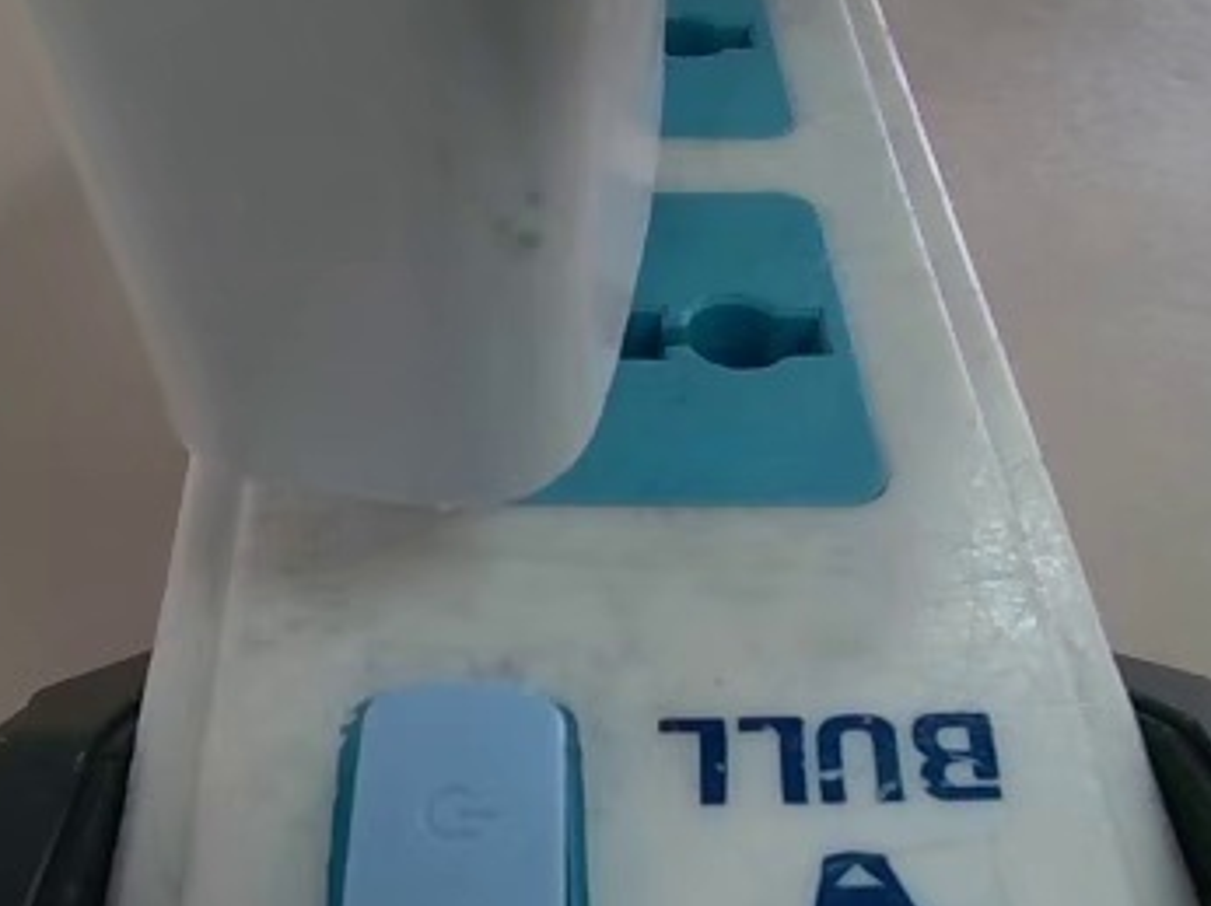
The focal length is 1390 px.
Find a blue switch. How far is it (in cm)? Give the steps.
Location: (456, 827)
Opposite edges: (341, 852), (572, 860)
Apparent size = √((572 - 341)² + (860 - 852)²) = 231 px
Real size ≈ 1.1 cm
Depth = focal length × real size / apparent size = 1390 × 1.1 / 231 = 6.6 cm
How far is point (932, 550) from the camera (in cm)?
8.4
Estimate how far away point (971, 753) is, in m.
0.075
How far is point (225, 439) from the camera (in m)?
0.076
